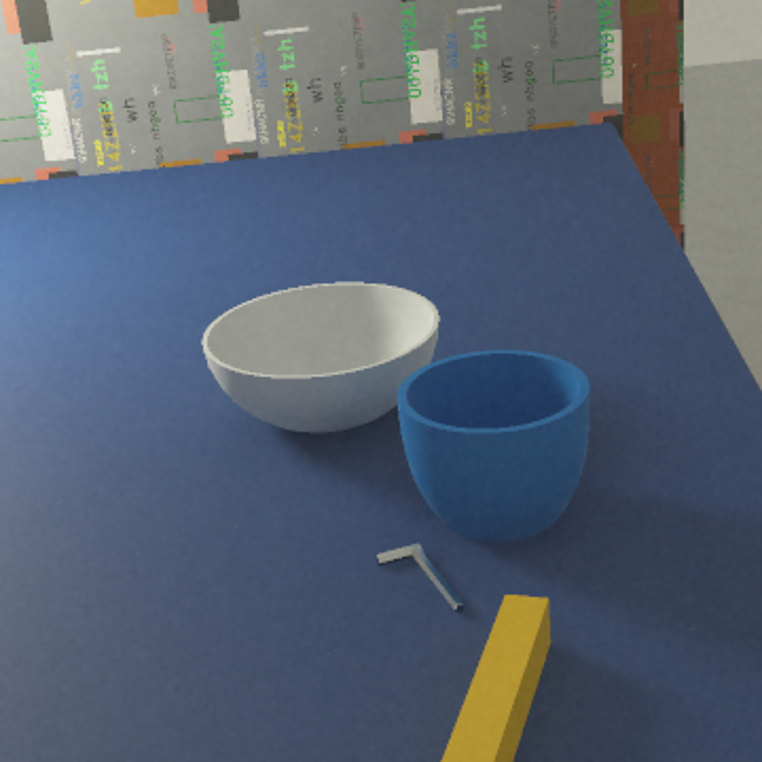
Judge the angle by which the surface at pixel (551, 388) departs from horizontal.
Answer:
88°
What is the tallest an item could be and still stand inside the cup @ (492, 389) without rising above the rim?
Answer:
2.6 inches
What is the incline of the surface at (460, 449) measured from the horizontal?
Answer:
89°
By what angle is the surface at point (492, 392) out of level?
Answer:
85°
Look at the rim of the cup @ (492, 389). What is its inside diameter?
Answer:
3.5 inches
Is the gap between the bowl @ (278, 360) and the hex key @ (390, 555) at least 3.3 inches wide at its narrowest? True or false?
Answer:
true
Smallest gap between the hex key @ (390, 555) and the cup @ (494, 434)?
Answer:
0.8 inches
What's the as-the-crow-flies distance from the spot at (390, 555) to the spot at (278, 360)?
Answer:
9.5 inches
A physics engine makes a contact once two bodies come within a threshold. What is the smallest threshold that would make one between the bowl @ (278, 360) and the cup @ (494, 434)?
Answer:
1.9 inches
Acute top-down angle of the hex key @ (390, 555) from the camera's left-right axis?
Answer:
70°
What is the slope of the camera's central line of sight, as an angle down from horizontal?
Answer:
25°
